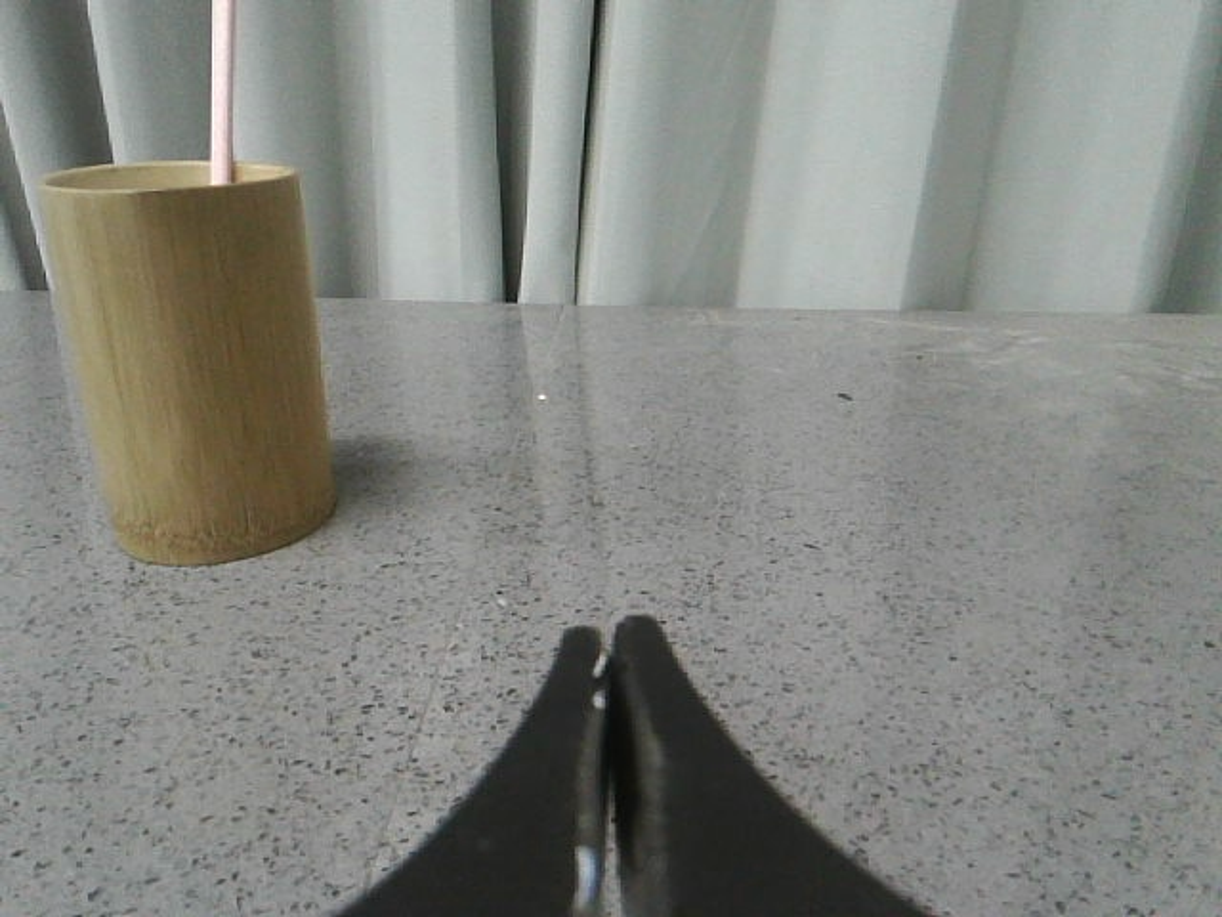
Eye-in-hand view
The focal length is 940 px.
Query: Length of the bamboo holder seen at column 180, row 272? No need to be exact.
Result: 147 millimeters.
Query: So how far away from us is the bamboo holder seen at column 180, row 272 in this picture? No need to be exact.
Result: 290 millimeters.
